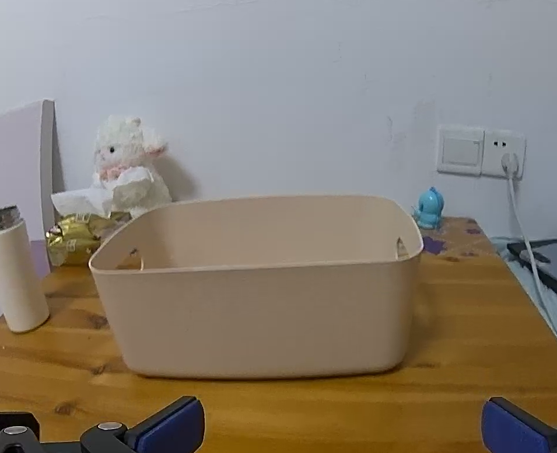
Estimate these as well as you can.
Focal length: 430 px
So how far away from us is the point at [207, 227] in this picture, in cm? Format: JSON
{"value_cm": 53.7}
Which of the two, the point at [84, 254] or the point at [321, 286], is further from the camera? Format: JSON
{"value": "point at [84, 254]"}
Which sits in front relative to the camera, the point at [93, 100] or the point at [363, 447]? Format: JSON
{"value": "point at [363, 447]"}
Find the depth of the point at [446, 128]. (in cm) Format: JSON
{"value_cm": 75.7}
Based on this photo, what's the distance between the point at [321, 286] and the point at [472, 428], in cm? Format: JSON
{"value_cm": 16.9}
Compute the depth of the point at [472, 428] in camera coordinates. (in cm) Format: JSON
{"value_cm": 29.6}
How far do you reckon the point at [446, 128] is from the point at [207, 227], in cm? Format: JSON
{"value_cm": 48.8}
